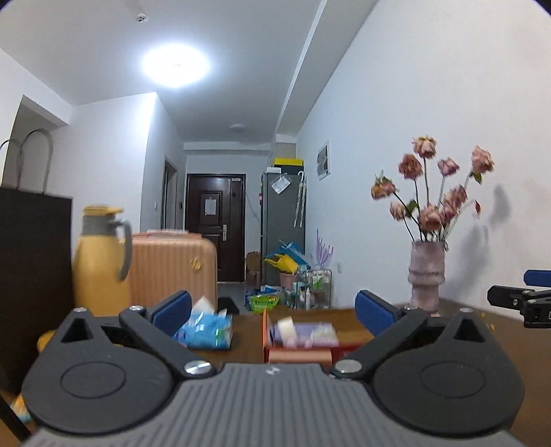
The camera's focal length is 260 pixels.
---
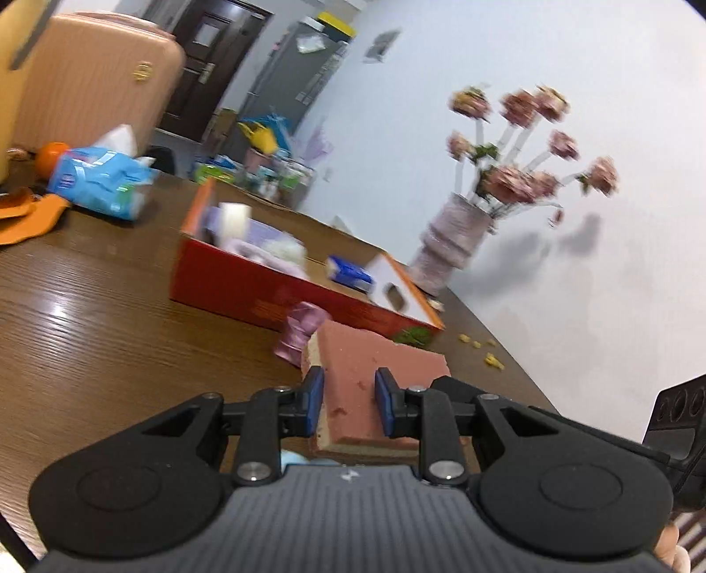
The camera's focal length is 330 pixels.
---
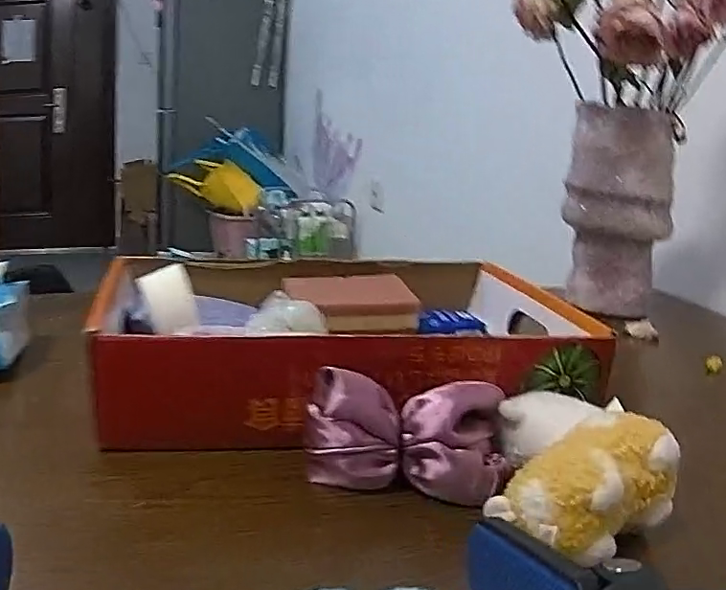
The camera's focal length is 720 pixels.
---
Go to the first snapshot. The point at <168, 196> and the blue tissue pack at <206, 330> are 3.90m apart.
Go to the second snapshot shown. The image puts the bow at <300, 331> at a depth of 0.30m.
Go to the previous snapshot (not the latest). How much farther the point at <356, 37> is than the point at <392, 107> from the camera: 0.81m.
